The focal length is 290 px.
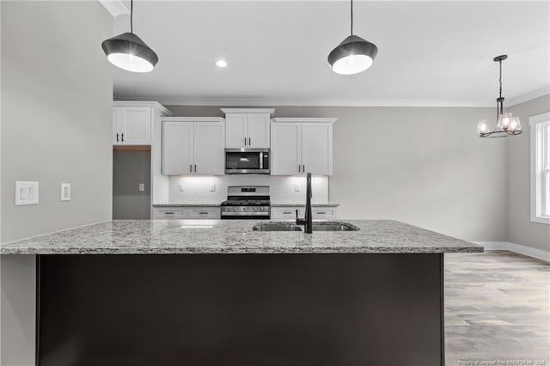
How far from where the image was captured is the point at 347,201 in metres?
4.96

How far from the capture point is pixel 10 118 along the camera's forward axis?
4.39 ft

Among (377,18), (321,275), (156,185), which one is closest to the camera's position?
(321,275)

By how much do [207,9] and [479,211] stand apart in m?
5.19

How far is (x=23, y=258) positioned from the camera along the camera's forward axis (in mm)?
1420

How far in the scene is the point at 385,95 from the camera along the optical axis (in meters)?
4.68

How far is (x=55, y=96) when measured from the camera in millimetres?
1610

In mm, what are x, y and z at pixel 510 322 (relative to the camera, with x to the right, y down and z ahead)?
(2001, 1189, 2510)

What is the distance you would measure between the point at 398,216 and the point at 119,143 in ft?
14.8

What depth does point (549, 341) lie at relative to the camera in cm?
223

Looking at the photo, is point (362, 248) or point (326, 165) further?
point (326, 165)

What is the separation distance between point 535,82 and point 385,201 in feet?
8.56

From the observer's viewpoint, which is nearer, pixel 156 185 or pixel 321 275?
pixel 321 275

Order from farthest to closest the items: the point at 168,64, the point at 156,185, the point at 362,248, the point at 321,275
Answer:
the point at 156,185, the point at 168,64, the point at 321,275, the point at 362,248

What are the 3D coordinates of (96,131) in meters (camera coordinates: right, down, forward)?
(-1.22, -0.36, 2.01)

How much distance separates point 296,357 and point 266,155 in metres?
3.25

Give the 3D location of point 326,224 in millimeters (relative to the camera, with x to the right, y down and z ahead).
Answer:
(381, 305, 2160)

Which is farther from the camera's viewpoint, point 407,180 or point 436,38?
point 407,180

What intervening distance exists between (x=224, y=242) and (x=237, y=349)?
1.94 feet

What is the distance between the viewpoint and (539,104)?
4.48m

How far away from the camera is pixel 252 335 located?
1509 millimetres

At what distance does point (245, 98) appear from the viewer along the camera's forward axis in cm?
475

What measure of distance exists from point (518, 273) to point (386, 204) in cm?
191
